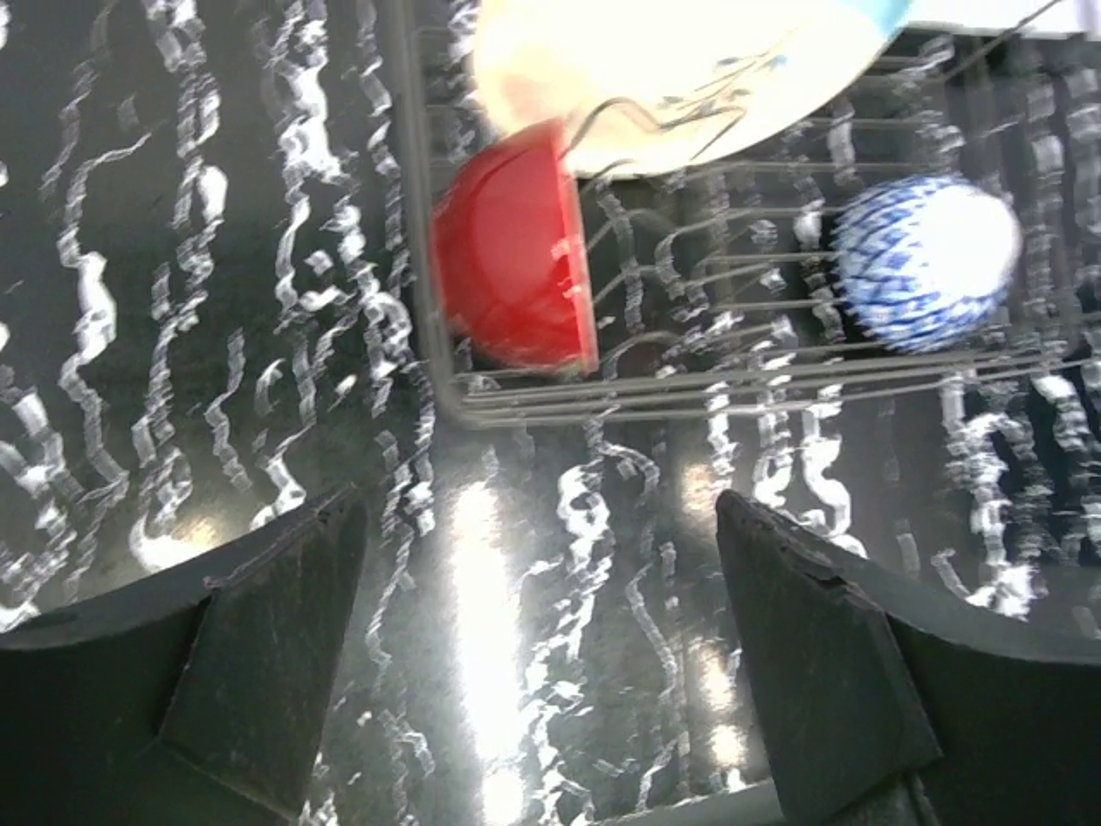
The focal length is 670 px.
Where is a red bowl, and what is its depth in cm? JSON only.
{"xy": [513, 258], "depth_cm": 27.0}
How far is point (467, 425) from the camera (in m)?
0.376
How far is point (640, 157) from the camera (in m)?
0.396
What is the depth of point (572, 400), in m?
0.395
